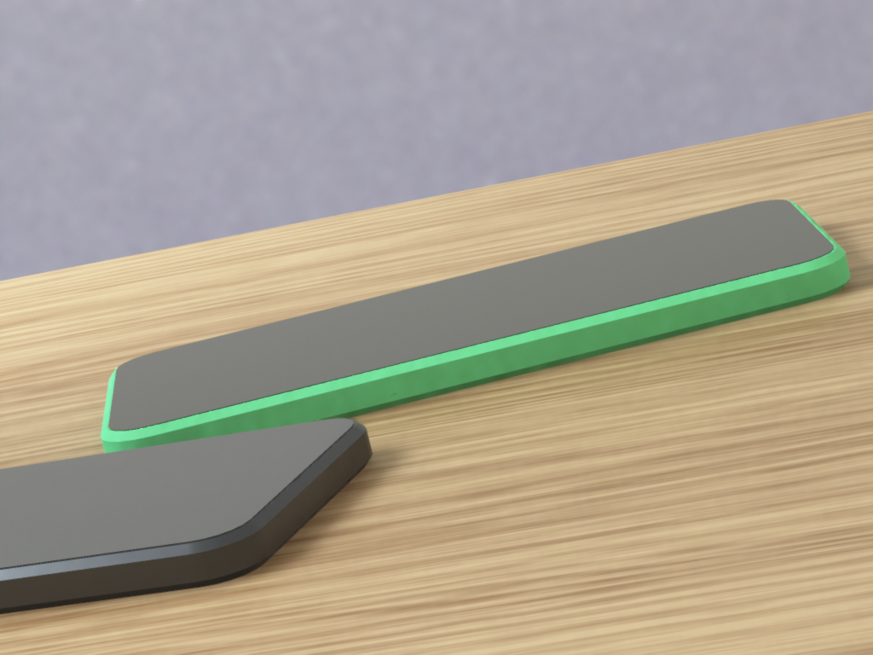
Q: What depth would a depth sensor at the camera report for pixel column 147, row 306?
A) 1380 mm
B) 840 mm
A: B
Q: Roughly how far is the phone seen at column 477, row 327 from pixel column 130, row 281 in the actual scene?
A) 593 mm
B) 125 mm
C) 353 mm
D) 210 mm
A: D
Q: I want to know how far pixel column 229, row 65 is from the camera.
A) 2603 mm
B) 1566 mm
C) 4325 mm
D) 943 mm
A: C
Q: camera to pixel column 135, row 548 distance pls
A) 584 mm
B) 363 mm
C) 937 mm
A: A
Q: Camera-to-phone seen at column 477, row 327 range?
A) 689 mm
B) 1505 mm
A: A
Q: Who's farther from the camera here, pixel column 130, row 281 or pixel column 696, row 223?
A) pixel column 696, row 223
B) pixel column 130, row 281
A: B
